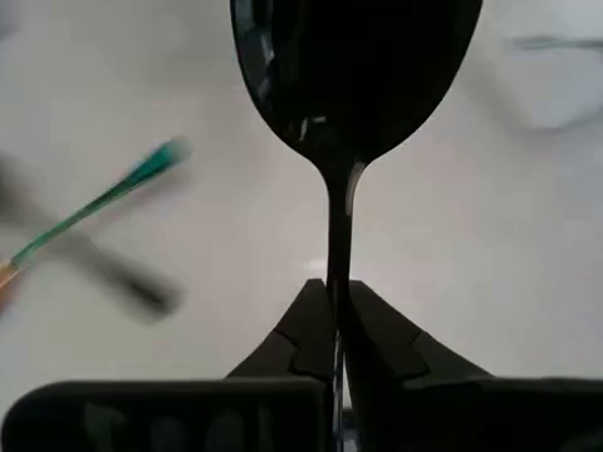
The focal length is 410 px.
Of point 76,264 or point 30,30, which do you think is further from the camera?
point 30,30

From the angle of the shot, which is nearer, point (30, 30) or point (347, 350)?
point (347, 350)

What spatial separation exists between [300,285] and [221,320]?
57 millimetres

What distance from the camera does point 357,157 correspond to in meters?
0.096

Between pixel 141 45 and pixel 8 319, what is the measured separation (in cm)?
24.3

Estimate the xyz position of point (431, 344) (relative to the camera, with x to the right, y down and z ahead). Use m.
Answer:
(0.022, 0.020, 0.070)

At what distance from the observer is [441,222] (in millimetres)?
279

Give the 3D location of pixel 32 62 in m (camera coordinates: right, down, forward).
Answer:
(-0.222, -0.135, 0.334)

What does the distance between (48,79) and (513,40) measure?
0.396 m

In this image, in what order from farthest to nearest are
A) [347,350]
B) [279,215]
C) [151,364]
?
1. [279,215]
2. [151,364]
3. [347,350]

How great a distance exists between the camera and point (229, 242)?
287 mm

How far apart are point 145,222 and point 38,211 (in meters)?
0.074

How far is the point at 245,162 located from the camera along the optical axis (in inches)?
12.44

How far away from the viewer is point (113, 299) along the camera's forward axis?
261mm

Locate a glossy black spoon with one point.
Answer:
(348, 75)

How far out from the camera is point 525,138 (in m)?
0.321

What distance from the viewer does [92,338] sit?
250 millimetres

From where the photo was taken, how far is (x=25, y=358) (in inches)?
9.51
